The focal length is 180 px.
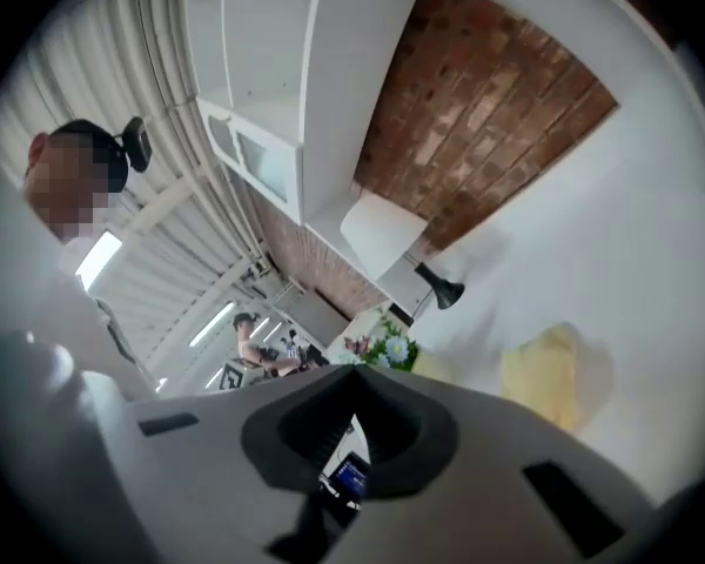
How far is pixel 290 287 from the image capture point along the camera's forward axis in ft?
10.235

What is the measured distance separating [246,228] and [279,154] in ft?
6.753

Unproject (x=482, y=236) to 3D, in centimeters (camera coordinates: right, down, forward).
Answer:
(37.1, -12.8, 43.5)

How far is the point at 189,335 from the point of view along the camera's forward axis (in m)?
2.754

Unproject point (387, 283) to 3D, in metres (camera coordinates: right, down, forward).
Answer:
(0.114, 0.006, 0.578)

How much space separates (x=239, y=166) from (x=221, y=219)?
1.446 m

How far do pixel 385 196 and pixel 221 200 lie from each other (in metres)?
1.755

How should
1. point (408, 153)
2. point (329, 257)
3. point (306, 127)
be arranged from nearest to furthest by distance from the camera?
point (306, 127) → point (408, 153) → point (329, 257)

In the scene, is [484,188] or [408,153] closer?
[484,188]

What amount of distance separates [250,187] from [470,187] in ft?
6.143

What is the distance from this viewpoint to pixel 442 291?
461 millimetres

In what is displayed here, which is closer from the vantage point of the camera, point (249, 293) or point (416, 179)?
point (416, 179)

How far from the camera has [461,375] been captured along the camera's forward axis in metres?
0.252

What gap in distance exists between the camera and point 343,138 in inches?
15.42

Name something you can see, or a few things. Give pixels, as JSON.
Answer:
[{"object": "pot", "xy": [385, 346]}, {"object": "cloth", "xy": [546, 374]}]

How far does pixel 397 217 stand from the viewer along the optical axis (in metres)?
0.401

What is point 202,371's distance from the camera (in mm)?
3547

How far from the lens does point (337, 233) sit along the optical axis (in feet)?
1.942
